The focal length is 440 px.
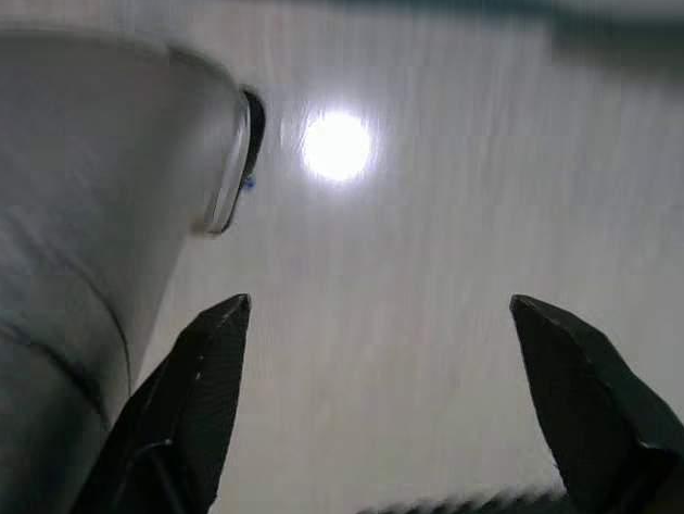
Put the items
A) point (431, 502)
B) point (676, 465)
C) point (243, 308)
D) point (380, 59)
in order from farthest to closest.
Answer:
point (431, 502) → point (380, 59) → point (243, 308) → point (676, 465)

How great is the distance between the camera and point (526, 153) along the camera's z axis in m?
0.644

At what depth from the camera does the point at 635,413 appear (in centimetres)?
7.0

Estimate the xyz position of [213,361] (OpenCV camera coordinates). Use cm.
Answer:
(-2.5, 2.0, 8.4)

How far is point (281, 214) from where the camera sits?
0.635m

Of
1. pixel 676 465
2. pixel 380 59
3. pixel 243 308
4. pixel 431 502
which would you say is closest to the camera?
pixel 676 465

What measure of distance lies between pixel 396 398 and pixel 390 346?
0.102 metres

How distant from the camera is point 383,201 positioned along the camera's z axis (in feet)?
2.121

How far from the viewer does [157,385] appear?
0.075 meters

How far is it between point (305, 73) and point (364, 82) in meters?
0.080

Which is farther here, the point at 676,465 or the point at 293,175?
the point at 293,175

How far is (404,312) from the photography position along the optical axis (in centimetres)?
70.9

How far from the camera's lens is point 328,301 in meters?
0.685

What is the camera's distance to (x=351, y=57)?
579 mm

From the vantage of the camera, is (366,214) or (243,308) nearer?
(243,308)

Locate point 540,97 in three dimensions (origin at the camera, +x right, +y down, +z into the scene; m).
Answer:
(0.285, -0.230, 0.622)

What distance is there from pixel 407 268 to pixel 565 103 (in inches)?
13.06

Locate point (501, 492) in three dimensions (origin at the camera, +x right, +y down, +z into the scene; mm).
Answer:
(312, 463, 857)

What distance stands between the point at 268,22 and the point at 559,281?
585 millimetres

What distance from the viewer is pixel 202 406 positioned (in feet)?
0.250

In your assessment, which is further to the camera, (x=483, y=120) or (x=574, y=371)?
(x=483, y=120)

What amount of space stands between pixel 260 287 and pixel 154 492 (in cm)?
60.3

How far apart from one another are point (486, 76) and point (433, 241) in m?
0.247
